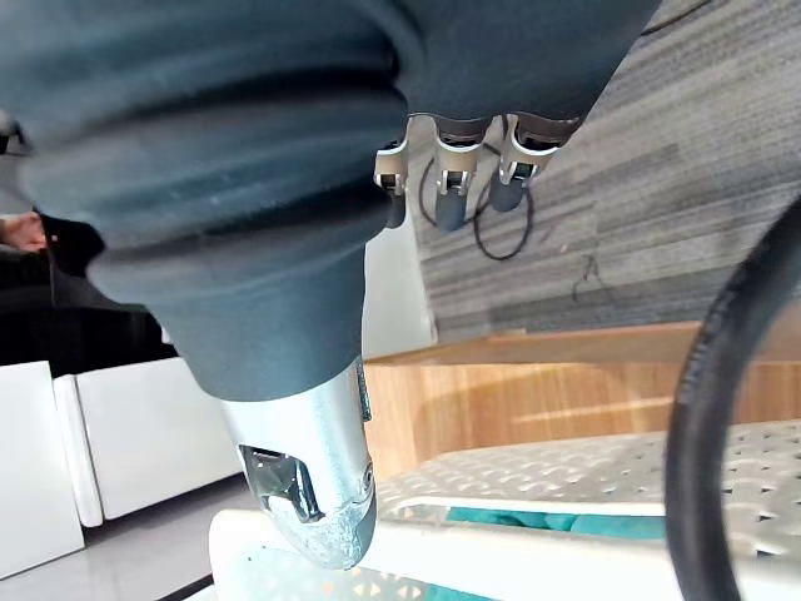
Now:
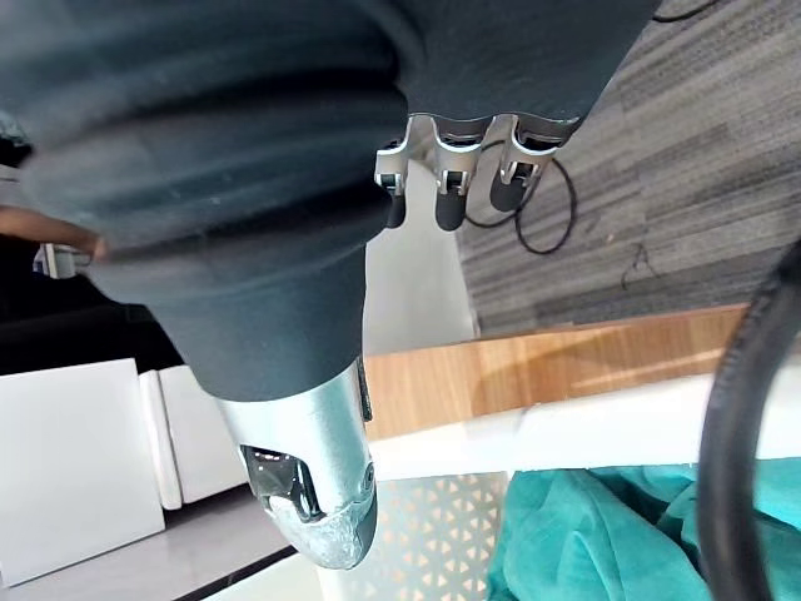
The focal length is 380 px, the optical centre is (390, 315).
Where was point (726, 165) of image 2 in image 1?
[674, 185]
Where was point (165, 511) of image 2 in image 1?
[84, 528]
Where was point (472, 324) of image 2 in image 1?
[429, 326]
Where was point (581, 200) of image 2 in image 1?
[537, 209]
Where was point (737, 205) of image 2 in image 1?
[682, 225]
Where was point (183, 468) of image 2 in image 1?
[103, 483]
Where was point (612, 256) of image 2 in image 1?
[565, 266]
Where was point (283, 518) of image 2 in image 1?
on the gripper
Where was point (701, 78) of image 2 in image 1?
[657, 96]
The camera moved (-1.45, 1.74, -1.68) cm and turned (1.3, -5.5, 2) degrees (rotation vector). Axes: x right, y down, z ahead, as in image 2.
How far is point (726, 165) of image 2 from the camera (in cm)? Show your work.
Same point in image 1: (674, 185)
Lens distortion: small
Without the rotation = (674, 185) rotated by (-1.3, 5.5, -2) degrees = (728, 173)
Disparity in y = 173 - 165 = 8 px, too small to triangulate
Depth by eye ≈ 47.1 cm
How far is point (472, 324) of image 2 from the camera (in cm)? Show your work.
Same point in image 1: (429, 326)
Lens distortion: small
Without the rotation = (429, 326) rotated by (-1.3, 5.5, -2) degrees = (467, 333)
Disparity in y = 333 - 324 = 9 px, too small to triangulate
Depth by eye ≈ 81.5 cm
